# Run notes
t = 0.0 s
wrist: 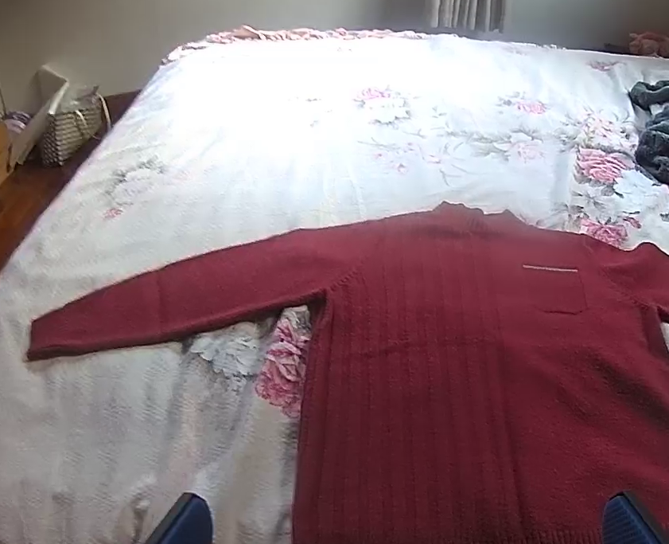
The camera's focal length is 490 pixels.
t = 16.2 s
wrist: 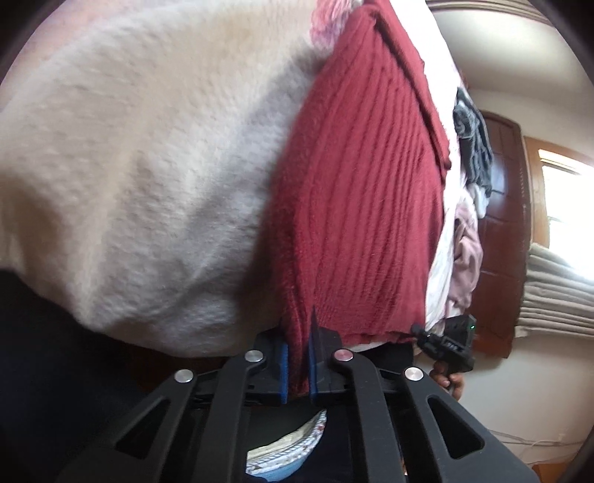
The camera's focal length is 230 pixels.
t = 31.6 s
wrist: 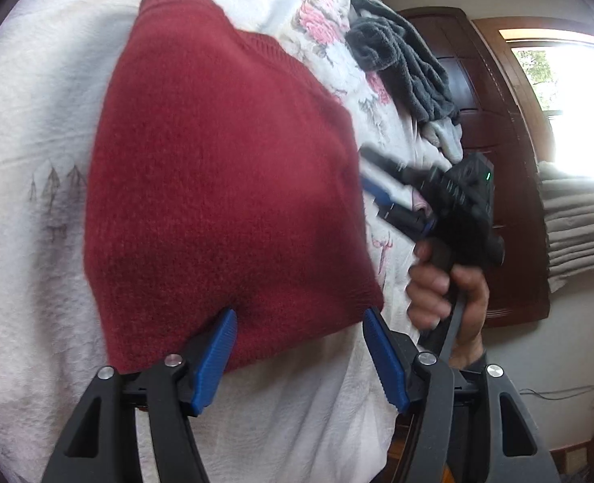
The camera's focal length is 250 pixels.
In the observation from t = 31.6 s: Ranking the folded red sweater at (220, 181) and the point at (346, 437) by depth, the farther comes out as the point at (346, 437).
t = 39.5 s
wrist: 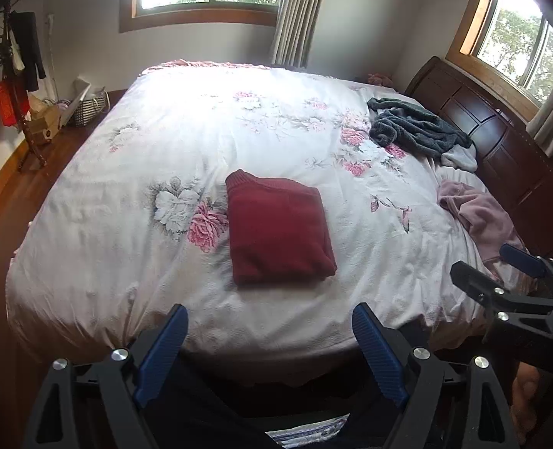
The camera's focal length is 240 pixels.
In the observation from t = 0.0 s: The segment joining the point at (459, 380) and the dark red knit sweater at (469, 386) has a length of 0.5 inches.
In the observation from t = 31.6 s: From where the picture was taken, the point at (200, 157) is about 4.5 inches away.
